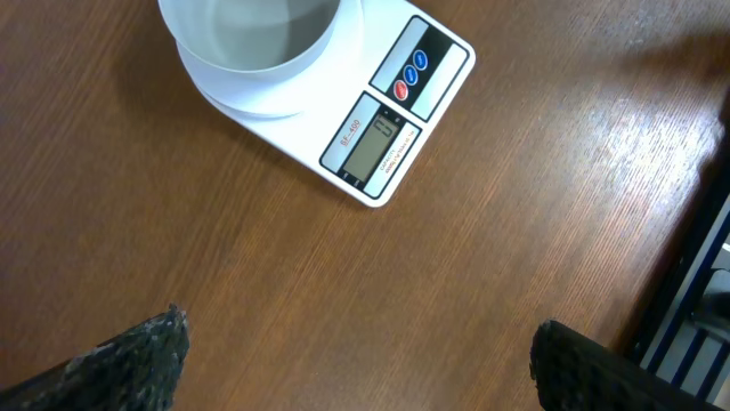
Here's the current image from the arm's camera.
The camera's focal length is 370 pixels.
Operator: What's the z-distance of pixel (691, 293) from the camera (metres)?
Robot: 0.278 metres
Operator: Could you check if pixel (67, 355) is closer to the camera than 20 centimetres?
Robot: No
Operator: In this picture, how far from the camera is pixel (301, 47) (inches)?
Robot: 10.6 inches
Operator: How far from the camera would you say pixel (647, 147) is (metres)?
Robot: 0.304 metres
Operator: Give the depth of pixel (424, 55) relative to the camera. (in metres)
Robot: 0.293 metres
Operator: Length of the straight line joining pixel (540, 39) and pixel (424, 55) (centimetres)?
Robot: 10.4 centimetres
